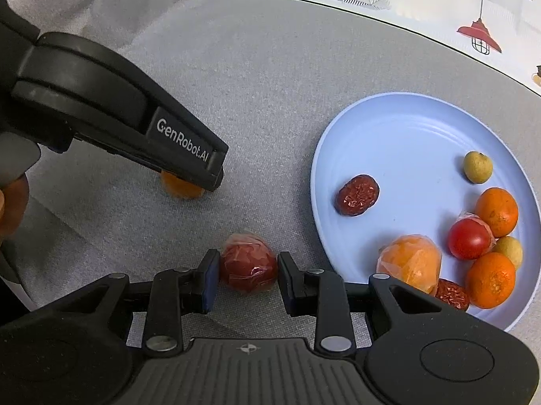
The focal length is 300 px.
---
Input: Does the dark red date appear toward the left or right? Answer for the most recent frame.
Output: right
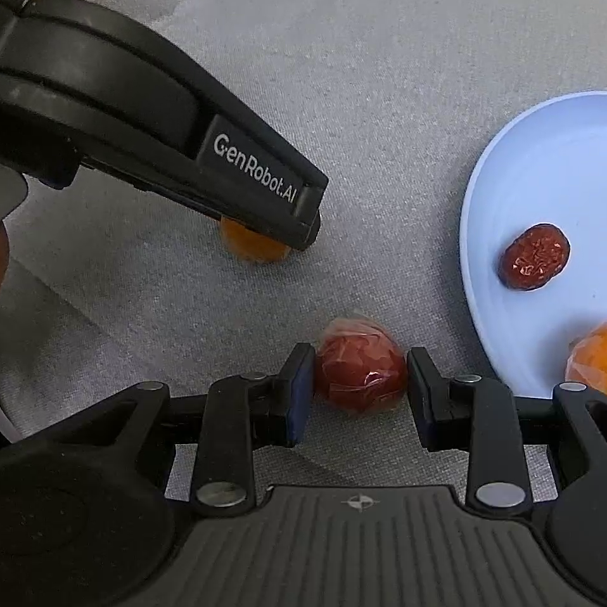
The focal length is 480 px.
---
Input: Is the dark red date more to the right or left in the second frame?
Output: right
